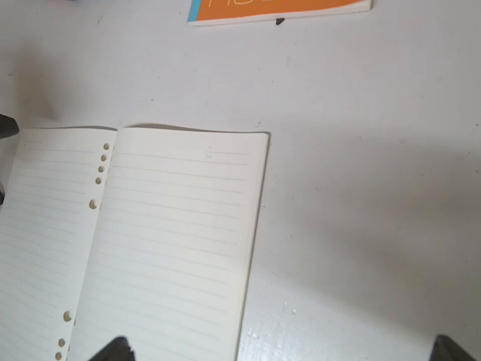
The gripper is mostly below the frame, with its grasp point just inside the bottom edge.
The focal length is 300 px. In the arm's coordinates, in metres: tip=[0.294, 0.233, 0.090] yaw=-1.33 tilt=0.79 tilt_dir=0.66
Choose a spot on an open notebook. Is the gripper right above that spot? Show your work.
Open notebook: at (142, 246)
Spot straight below the gripper: (327, 319)
Gap right in the picture ≈ -0.140 m
Gap up in the picture ≈ 0.039 m
Picture right, in the arm's axes = (cos(yaw), sin(yaw)) = (cos(-1.33), sin(-1.33)) = (0.238, -0.971)
Picture up, in the arm's axes = (-sin(yaw), cos(yaw)) = (0.971, 0.238)
Move = gap right × picture right + gap up × picture up = -0.140 × (0.238, -0.971) + 0.039 × (0.971, 0.238) = (0.005, 0.145) m
Goal = tip + move = (0.294, 0.233) + (0.005, 0.145) = (0.299, 0.378) m
Length of the move = √(0.005² + 0.145²) = 0.145 m
Lined up (within 0.02 m)? 0.145 ≥ 0.02, so no
